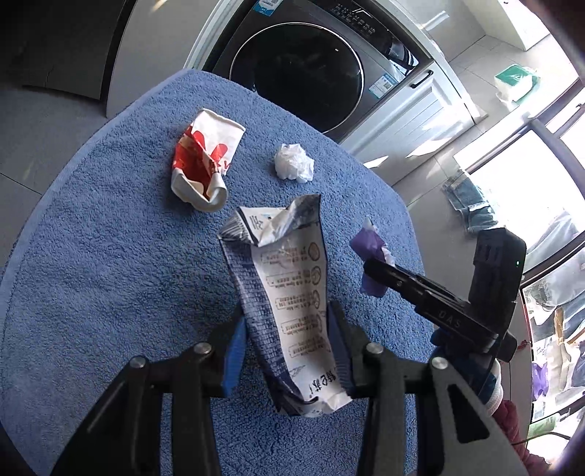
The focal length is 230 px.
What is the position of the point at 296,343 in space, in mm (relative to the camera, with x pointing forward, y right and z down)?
(114, 4, 52)

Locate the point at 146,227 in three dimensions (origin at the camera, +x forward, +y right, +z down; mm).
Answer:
(152, -113, -16)

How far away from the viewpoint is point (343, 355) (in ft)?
0.268

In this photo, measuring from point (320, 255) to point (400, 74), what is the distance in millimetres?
880

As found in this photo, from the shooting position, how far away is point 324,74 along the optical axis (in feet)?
1.980

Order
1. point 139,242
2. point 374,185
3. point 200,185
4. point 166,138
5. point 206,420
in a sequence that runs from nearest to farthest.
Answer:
point 206,420 → point 139,242 → point 200,185 → point 166,138 → point 374,185

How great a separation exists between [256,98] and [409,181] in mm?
954

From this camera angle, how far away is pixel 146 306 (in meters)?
0.129

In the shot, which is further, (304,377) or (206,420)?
(304,377)

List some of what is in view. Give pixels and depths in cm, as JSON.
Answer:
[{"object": "carton", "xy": [289, 304], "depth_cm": 11.8}]

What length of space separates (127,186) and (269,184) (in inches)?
6.23

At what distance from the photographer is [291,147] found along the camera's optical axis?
27.5 centimetres

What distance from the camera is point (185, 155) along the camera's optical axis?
0.190 m

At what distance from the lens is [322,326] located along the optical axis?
0.397 feet

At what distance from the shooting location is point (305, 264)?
0.124 metres

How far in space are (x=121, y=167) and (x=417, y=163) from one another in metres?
1.187

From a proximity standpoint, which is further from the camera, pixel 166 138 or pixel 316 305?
pixel 166 138

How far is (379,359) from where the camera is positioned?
0.232ft
